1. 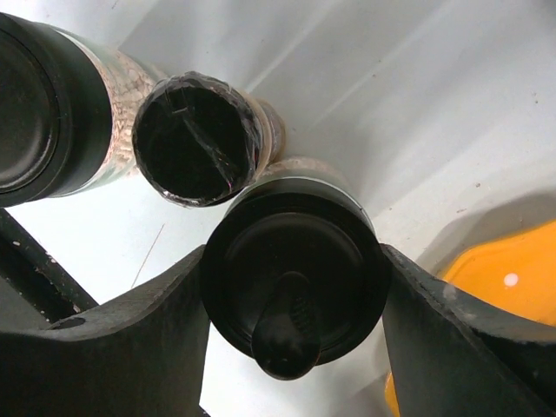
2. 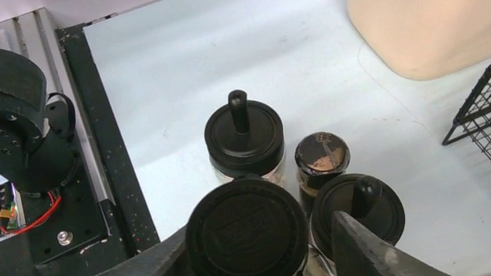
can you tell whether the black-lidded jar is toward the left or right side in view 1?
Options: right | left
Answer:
left
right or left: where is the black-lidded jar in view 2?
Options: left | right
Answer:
right
